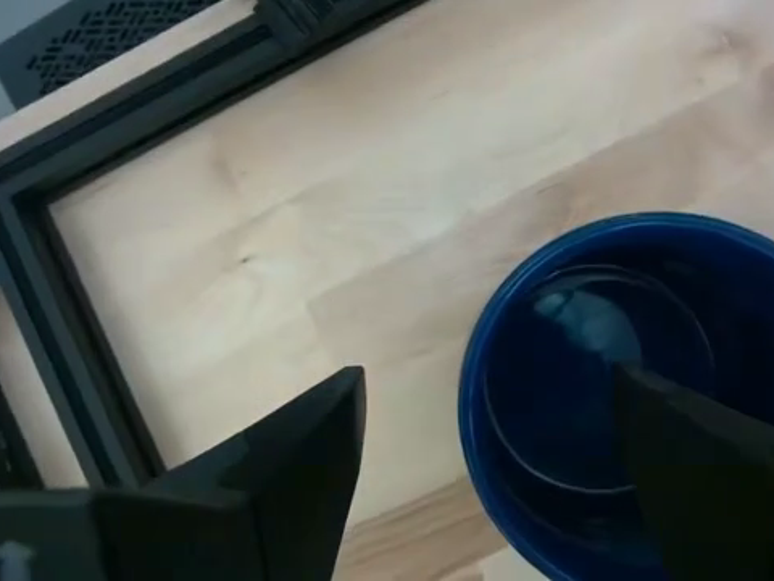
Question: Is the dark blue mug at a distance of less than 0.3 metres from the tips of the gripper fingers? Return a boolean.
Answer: True

